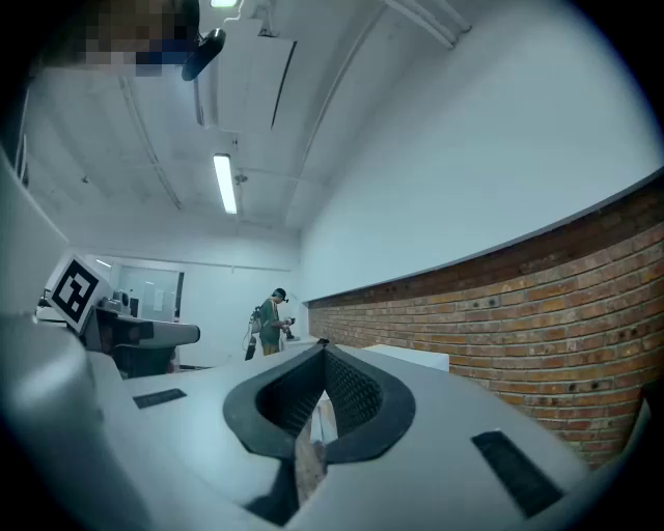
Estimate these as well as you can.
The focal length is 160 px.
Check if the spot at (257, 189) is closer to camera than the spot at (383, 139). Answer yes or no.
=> no
